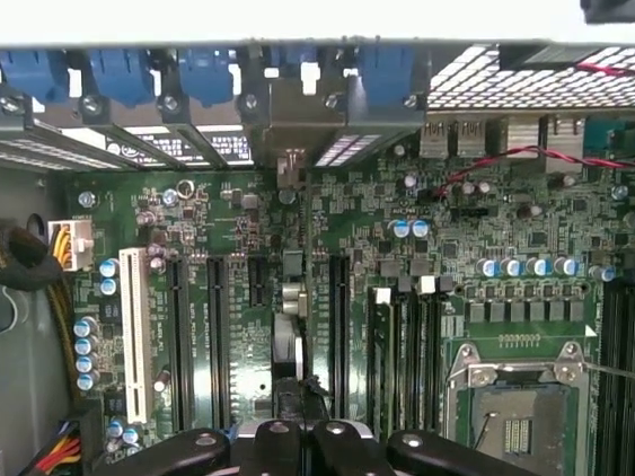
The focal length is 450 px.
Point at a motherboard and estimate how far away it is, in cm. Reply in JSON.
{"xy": [441, 302], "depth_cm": 22.3}
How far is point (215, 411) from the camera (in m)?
0.230
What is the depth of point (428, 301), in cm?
22.3
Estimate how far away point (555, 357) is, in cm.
23.2
